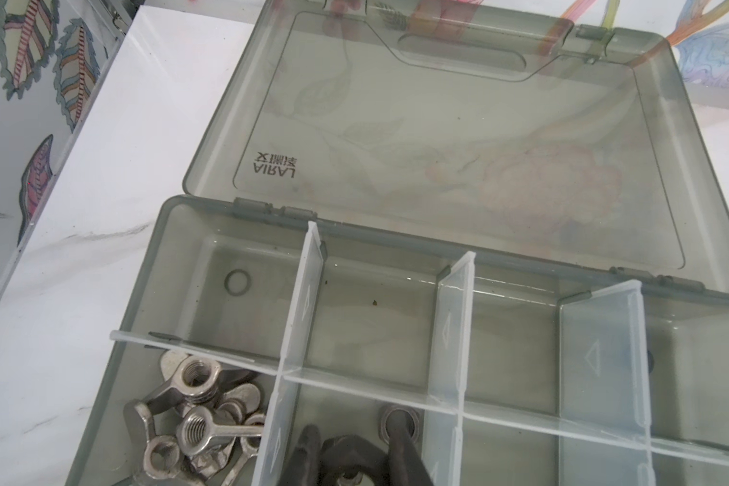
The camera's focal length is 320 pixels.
Is the smoky-grey translucent plastic organiser box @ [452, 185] less than 30 cm from where the fingers end? Answer yes or no. yes
